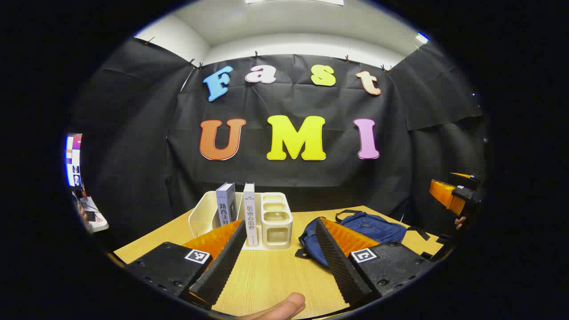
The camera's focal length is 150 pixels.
The dark blue fabric schoolbag seen at x=375, y=226 appears at a camera distance of 395mm.
Of point x=356, y=176 and the white paperback book seen at x=249, y=213, the more distant from the viewpoint is point x=356, y=176.
The distance separating the dark blue fabric schoolbag seen at x=375, y=226 and the grey-blue paperback book seen at x=226, y=205 is roughly 535mm.
The estimated distance from point x=280, y=216 to the white paperback book seen at x=249, y=213 is 112mm.
As the crow flies, point x=191, y=87 to point x=258, y=77 is 539mm.
The distance between the lens and the grey-blue paperback book seen at x=226, y=205 is 368mm.
Point x=301, y=56 lies at roughly 808mm from the camera.
Between point x=258, y=77 and point x=280, y=216, the one more in the foreground is point x=280, y=216.
